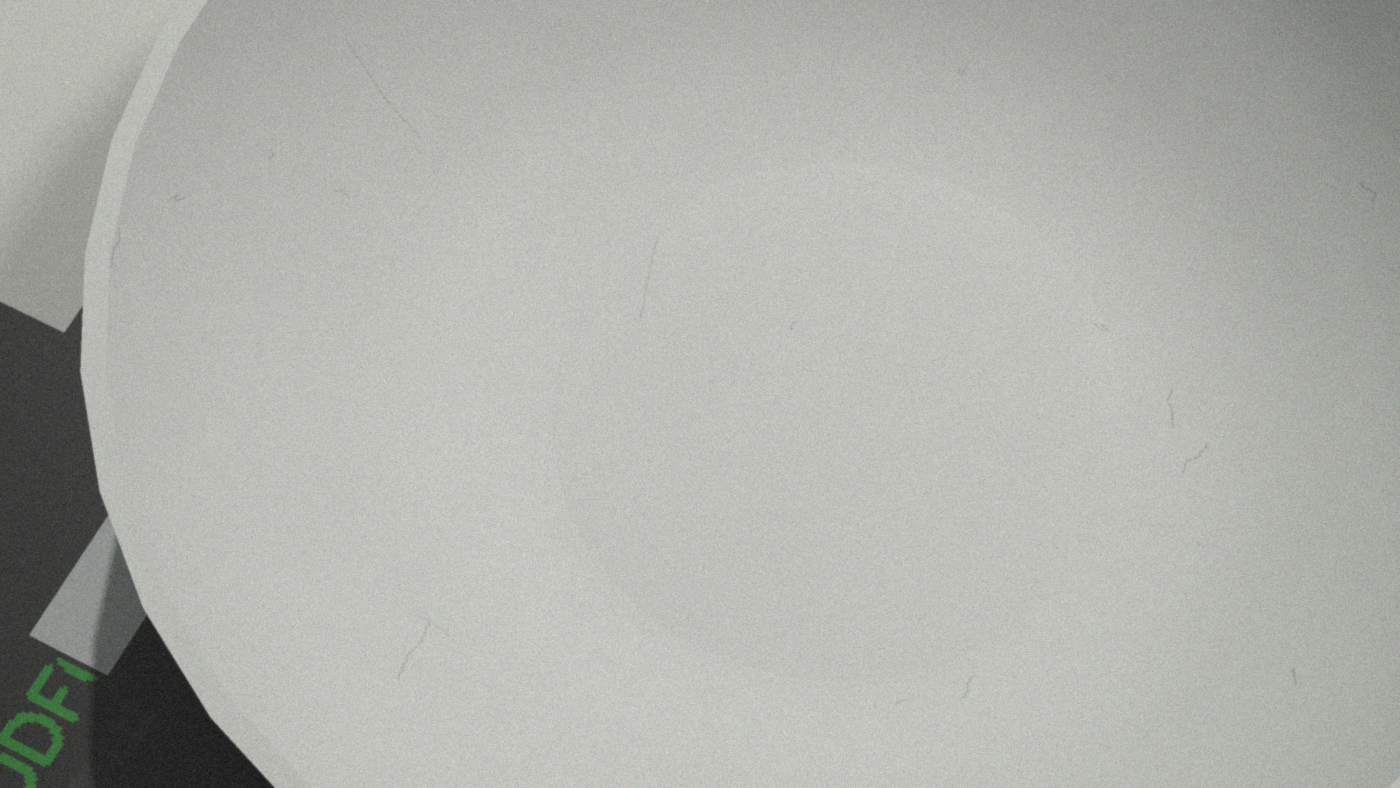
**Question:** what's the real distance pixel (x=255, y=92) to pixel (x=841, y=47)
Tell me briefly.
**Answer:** As the crow flies, pixel (x=255, y=92) to pixel (x=841, y=47) is 8.2 cm.

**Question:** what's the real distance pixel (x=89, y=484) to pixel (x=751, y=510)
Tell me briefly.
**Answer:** As the crow flies, pixel (x=89, y=484) to pixel (x=751, y=510) is 8.8 cm.

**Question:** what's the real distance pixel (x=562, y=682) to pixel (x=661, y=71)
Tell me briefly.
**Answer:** As the crow flies, pixel (x=562, y=682) to pixel (x=661, y=71) is 8.9 cm.

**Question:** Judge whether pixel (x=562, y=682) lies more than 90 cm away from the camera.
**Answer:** No.

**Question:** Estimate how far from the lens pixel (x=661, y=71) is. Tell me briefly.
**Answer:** The camera depth at pixel (x=661, y=71) is 43.4 cm.

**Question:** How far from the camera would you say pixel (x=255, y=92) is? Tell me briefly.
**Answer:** The z-distance from the camera to pixel (x=255, y=92) is 40.7 cm.

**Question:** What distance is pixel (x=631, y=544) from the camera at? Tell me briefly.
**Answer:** Pixel (x=631, y=544) has a depth from the camera of 40.8 cm.

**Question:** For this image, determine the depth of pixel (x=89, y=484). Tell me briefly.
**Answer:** Pixel (x=89, y=484) has a depth from the camera of 41.8 cm.

